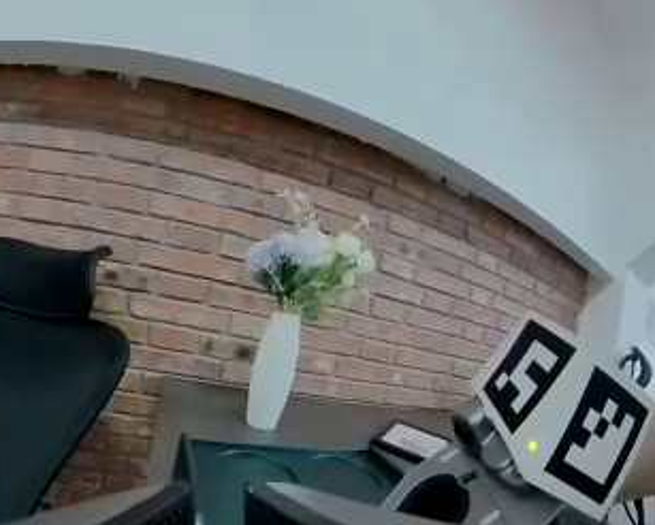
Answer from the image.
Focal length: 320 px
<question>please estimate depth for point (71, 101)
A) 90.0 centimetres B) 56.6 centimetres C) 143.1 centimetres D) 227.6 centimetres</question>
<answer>B</answer>
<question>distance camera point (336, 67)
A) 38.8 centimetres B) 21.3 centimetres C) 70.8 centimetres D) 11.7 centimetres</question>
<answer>C</answer>
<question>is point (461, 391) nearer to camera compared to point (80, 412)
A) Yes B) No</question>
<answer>B</answer>
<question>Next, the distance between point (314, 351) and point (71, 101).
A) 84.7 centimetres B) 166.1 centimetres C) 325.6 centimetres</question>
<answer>A</answer>
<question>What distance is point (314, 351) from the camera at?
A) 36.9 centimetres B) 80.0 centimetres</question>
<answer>B</answer>
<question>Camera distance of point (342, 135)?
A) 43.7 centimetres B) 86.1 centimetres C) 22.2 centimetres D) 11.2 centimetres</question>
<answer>B</answer>
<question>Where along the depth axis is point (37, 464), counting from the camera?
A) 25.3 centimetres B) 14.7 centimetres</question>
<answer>A</answer>
